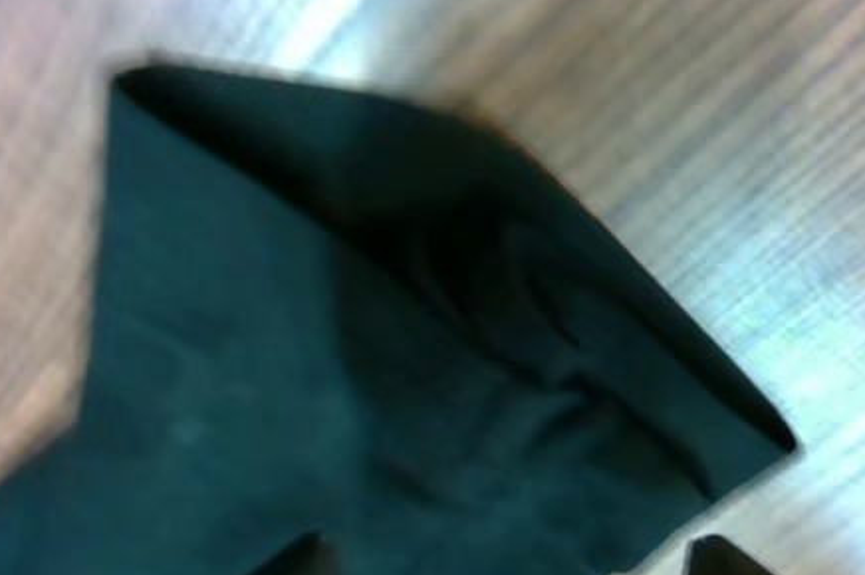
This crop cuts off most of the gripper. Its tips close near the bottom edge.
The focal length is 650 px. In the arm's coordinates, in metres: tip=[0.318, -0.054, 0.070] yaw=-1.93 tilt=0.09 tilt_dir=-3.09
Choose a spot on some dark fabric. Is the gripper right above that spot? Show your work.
Dark fabric: pixel (403, 373)
Where the gripper would land: (501, 331)
Offset right in the image ≈ -0.025 m
Offset up in the image ≈ -0.014 m
Image right, in the arm's axes = (cos(yaw), sin(yaw)) = (cos(-1.93), sin(-1.93)) = (-0.352, -0.936)
Image up, in the arm's axes = (-sin(yaw), cos(yaw)) = (0.936, -0.352)
Move = offset right · image right + offset up · image up = -0.025 · (-0.352, -0.936) + (-0.014) · (0.936, -0.352) = (-0.004, 0.028) m
Goal = tip + move = (0.318, -0.054) + (-0.004, 0.028) = (0.314, -0.026) m
Distance to move = √((-0.004)² + 0.028²) = 0.028 m
Lined up (within 0.02 m)? 0.028 ≥ 0.02, so no
